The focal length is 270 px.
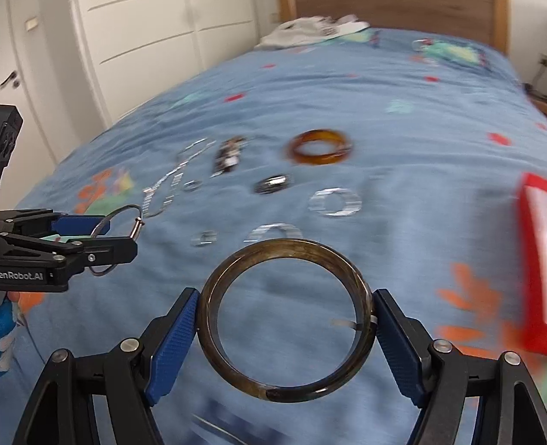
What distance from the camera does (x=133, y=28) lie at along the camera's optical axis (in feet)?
3.040

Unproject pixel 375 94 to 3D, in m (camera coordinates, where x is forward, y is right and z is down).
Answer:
(0.480, 0.210, -0.266)

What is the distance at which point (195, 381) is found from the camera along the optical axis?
154mm

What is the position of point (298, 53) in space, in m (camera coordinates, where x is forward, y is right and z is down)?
(0.986, 0.101, -0.737)

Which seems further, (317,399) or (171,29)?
(171,29)

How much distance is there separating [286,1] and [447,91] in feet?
5.146

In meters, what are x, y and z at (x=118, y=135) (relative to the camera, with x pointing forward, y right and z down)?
(0.577, -0.404, -0.221)

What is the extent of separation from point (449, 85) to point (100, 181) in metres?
0.869

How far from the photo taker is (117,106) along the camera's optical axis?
1.044 m

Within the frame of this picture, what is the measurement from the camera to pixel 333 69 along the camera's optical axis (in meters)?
0.682

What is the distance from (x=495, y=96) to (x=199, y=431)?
93.3 centimetres

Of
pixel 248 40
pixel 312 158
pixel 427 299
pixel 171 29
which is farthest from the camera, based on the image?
pixel 248 40

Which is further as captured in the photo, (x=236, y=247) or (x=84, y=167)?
(x=84, y=167)

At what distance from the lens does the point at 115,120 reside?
1059 millimetres

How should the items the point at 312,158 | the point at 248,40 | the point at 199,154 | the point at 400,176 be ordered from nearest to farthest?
1. the point at 400,176
2. the point at 312,158
3. the point at 199,154
4. the point at 248,40

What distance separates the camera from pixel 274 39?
1.246 m

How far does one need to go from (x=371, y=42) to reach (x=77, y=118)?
1.651 m

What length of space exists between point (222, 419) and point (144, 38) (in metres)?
1.528

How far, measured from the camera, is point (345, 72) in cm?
63.8

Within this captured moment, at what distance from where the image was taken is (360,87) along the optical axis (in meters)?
0.515

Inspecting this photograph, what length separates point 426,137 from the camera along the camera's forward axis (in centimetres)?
33.0

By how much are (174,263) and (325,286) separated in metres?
0.141

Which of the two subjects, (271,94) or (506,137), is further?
(271,94)
